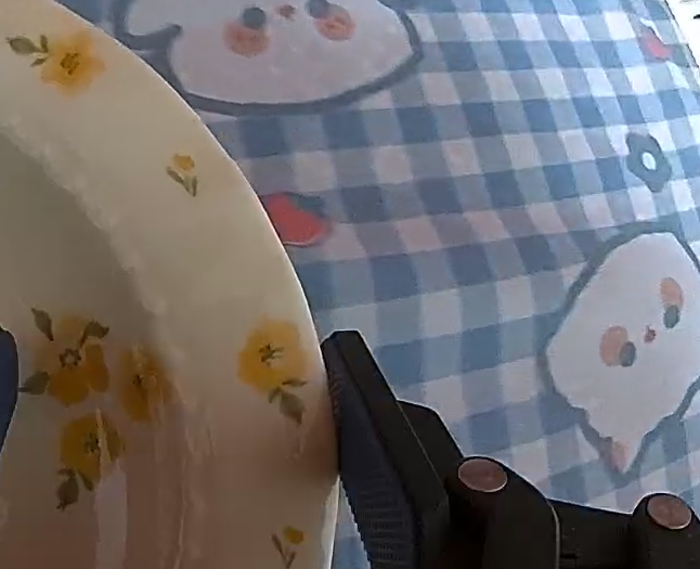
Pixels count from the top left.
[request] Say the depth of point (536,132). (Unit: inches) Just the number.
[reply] 10
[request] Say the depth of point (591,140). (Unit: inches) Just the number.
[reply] 11
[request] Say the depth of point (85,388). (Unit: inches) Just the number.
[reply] 4
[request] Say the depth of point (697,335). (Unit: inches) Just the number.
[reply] 10
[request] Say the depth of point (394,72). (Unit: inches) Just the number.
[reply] 10
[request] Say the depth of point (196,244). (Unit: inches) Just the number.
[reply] 4
